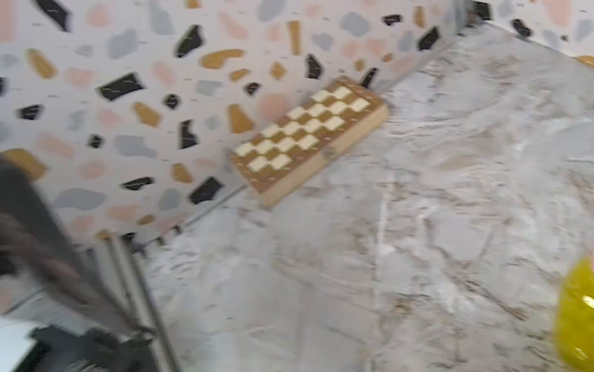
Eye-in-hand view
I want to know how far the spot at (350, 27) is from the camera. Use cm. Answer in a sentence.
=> The camera sees the spot at (350, 27) at a depth of 78.0 cm.
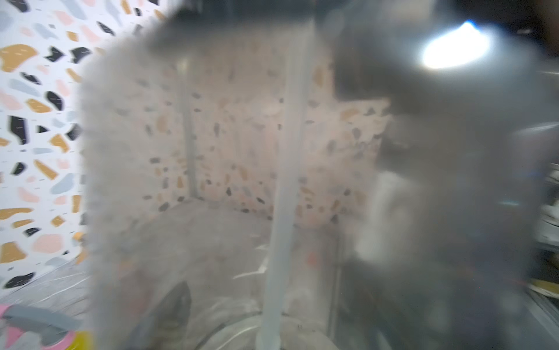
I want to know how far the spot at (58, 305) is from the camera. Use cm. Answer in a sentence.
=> The camera sees the spot at (58, 305) at a depth of 44.6 cm.
